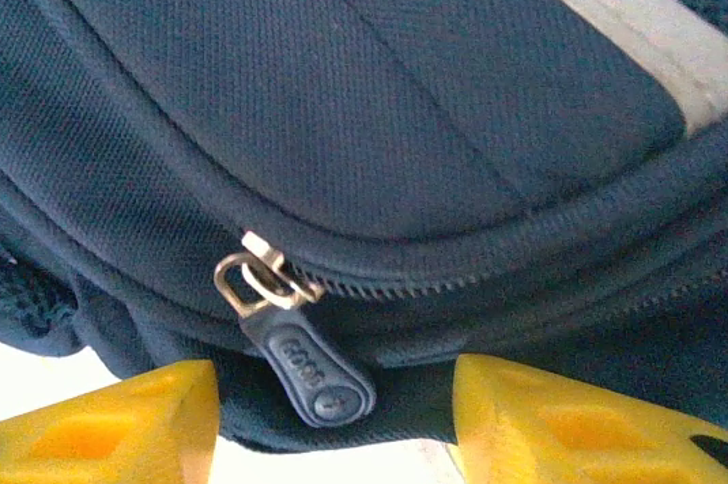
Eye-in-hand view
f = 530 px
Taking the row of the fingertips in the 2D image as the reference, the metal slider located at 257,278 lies above it.
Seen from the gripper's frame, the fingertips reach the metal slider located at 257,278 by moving 13 millimeters to the left, 21 millimeters up and 1 millimeter forward.
